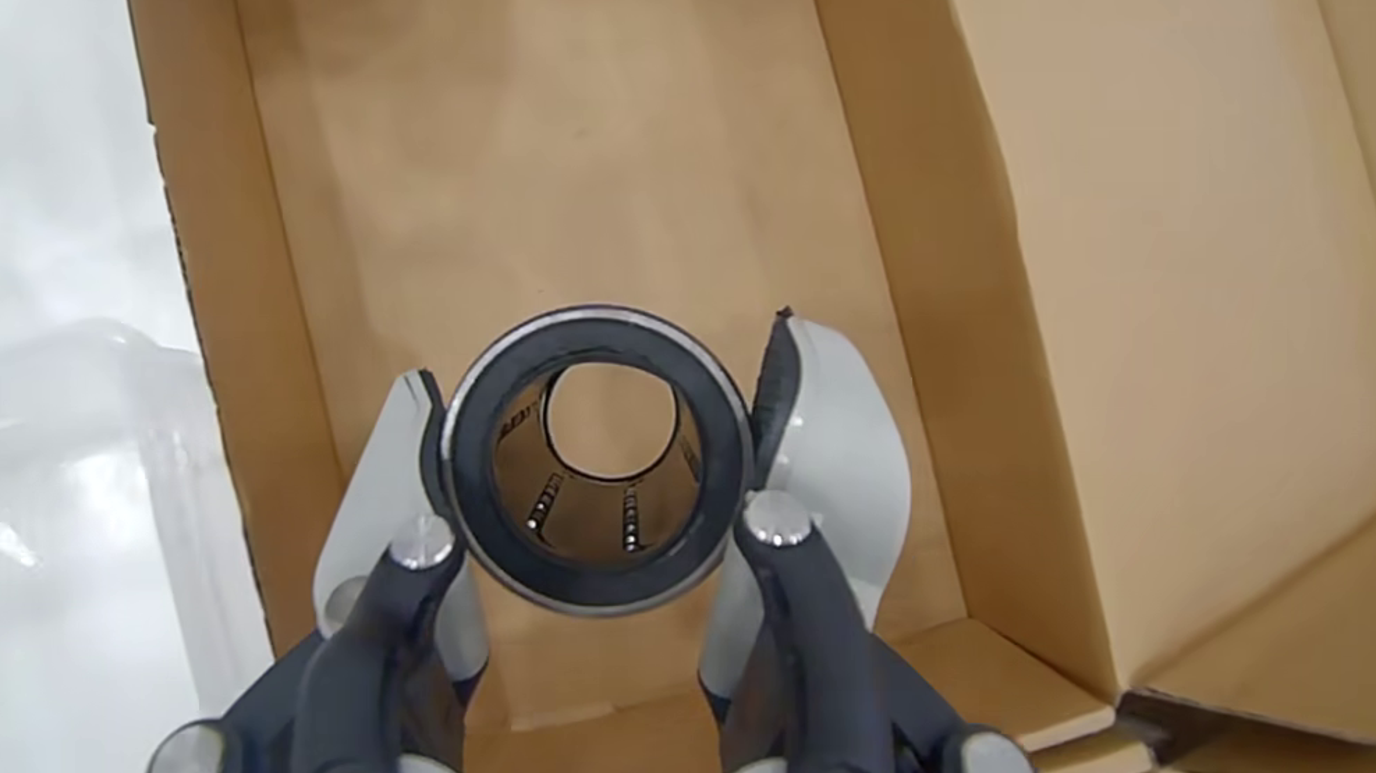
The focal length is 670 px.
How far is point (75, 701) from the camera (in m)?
0.24
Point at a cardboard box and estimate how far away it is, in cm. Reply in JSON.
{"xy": [1074, 34], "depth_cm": 17.9}
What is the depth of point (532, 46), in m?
0.23
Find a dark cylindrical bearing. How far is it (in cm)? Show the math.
Pixel: (573, 539)
Endpoints: (443, 461), (747, 461)
Apparent size = 747 - 443 = 304 px
Real size: about 4.5 cm
Distance from the camera = focal length * real size / apparent size = 670 * 4.5 / 304 = 9.9 cm
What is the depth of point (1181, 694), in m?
0.16
